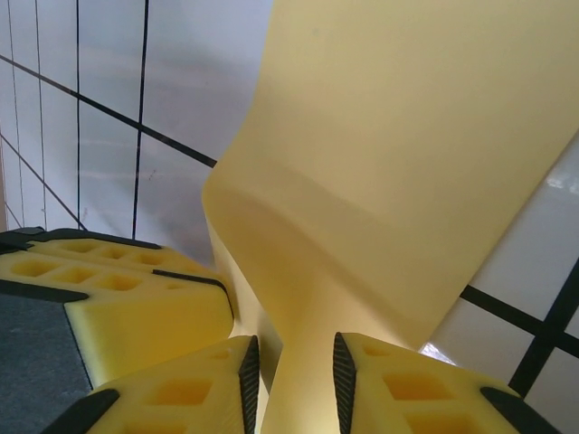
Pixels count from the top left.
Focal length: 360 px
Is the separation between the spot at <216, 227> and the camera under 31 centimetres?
yes
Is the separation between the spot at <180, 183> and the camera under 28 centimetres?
yes
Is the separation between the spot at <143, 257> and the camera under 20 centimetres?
yes
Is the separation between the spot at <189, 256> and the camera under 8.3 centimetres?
no
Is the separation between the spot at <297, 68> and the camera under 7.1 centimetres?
no
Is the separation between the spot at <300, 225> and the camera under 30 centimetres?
yes
